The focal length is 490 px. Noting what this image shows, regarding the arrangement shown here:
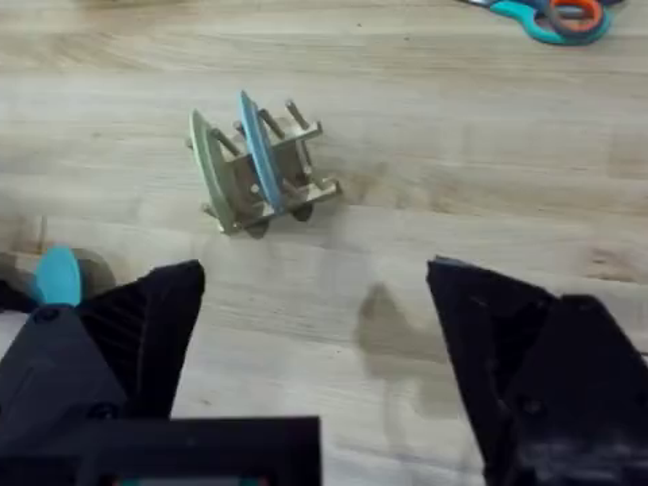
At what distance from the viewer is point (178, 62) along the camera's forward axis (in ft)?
1.829

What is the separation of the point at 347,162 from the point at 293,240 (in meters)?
0.096

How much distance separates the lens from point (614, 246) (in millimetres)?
433

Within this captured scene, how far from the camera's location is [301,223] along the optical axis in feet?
1.625

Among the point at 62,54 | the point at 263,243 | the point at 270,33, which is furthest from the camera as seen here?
the point at 62,54

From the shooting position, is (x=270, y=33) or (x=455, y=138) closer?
(x=455, y=138)

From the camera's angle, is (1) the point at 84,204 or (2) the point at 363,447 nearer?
(2) the point at 363,447

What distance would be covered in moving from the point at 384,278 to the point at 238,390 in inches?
7.04

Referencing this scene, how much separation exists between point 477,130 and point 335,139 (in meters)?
0.138

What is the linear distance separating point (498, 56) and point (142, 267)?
0.422m

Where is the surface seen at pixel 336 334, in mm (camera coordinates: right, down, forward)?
(12, 86, 471)

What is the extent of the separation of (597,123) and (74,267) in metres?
0.540

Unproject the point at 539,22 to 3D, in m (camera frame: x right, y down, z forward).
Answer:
(0.203, -0.208, 0.467)

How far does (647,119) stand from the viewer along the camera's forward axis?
1.457 ft

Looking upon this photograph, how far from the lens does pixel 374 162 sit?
49.0cm

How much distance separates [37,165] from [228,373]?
343 millimetres

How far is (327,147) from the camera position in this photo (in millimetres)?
503

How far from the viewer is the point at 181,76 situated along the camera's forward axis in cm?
55.4

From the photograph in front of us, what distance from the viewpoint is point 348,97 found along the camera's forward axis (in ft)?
1.663

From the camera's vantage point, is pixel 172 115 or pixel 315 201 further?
pixel 172 115

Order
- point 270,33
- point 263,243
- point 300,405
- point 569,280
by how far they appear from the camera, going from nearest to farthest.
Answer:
point 569,280 < point 300,405 < point 263,243 < point 270,33

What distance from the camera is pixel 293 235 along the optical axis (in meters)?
0.495

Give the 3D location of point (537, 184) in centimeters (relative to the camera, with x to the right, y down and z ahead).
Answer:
(19.5, -5.4, 45.4)
